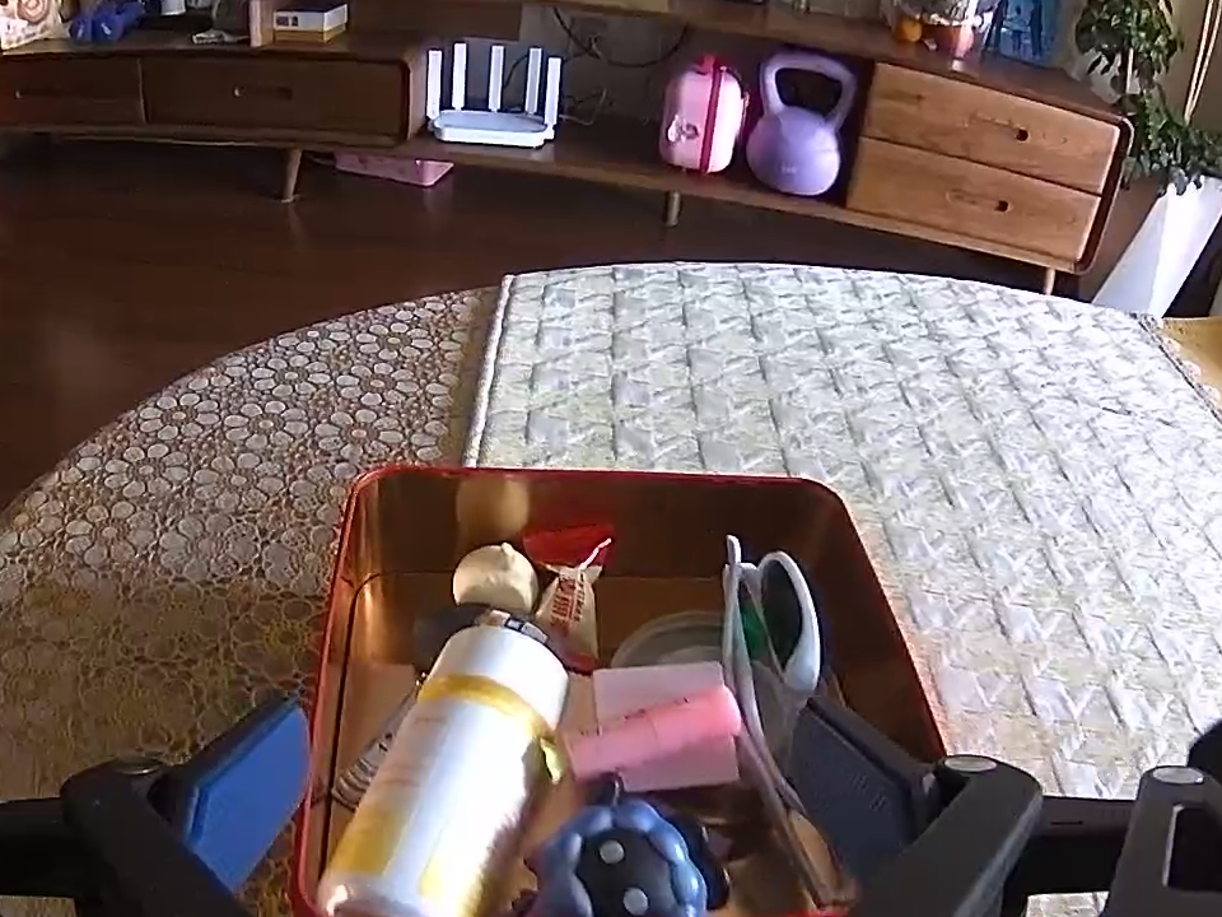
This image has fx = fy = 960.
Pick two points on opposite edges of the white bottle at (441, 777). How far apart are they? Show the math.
Physical size ≈ 4.1 cm
Opposite edges: (389, 752), (522, 816)
Apparent size = √((522 − 389)² + (816 − 752)²) = 148 px
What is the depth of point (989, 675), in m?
0.36
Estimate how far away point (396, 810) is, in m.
0.24
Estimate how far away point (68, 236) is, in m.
1.71
